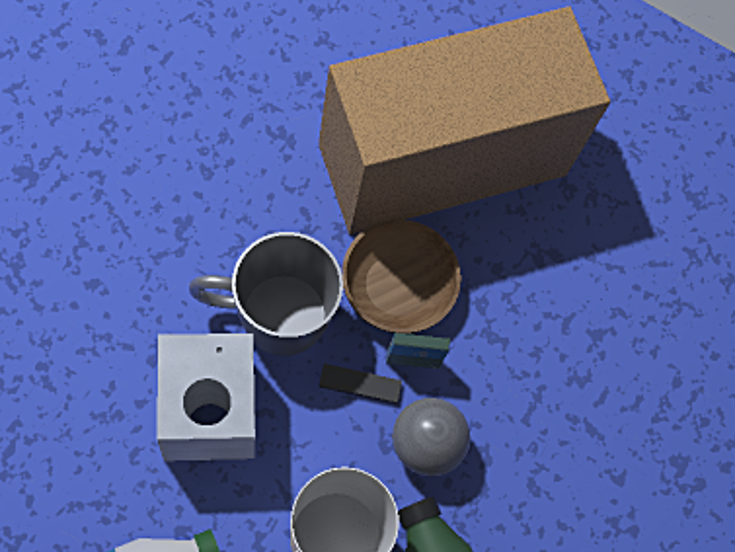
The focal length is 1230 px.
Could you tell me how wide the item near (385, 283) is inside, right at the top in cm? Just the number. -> 8.5
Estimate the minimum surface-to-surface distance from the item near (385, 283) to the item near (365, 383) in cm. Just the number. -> 3.3
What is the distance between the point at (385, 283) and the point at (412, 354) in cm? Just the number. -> 7.4
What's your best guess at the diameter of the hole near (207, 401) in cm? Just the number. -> 3.3
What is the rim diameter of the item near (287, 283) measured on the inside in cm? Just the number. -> 7.4
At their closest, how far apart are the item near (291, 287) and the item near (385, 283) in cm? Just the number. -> 1.1
